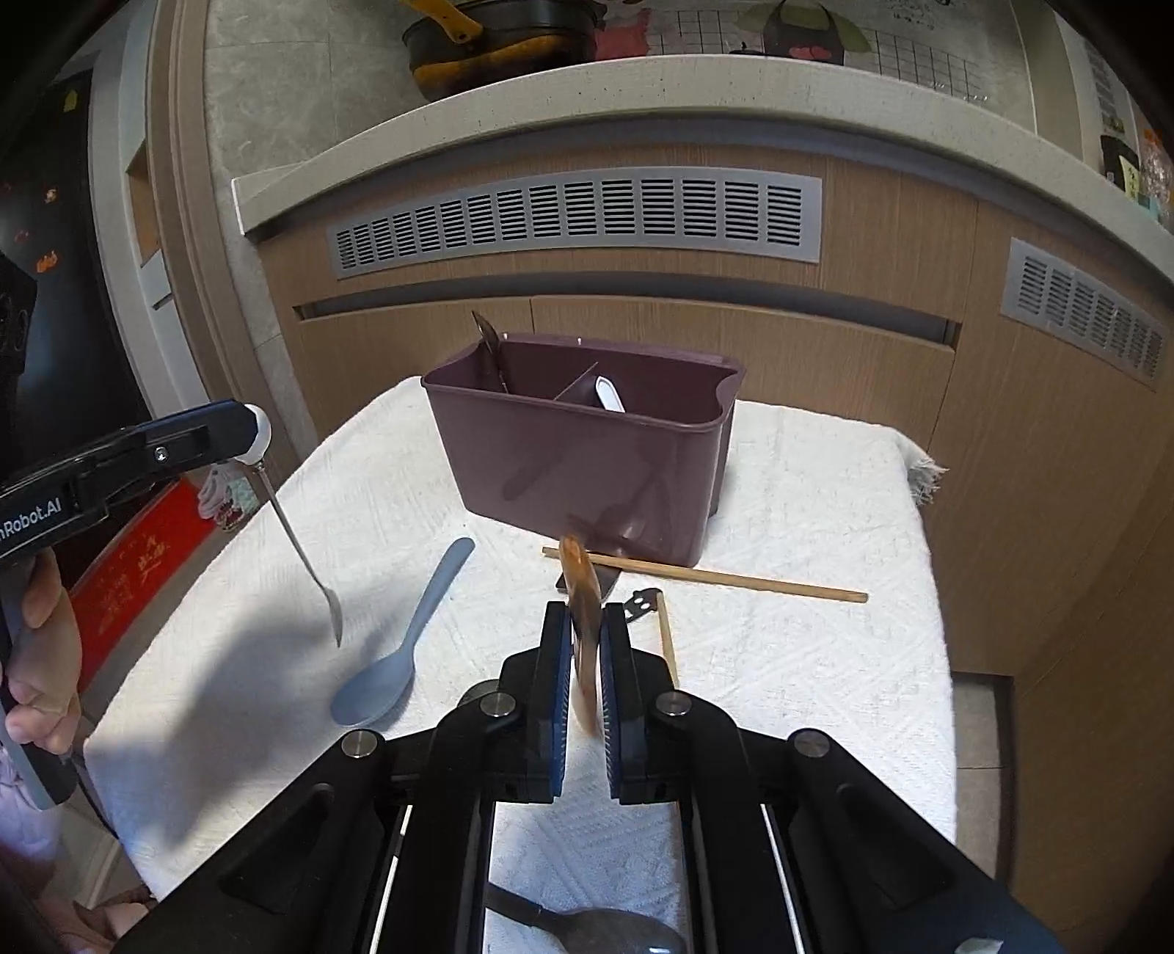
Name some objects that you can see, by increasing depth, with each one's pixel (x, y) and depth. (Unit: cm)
- blue-gray spoon: [370, 694], 21.1 cm
- white spoon: [606, 391], 28.4 cm

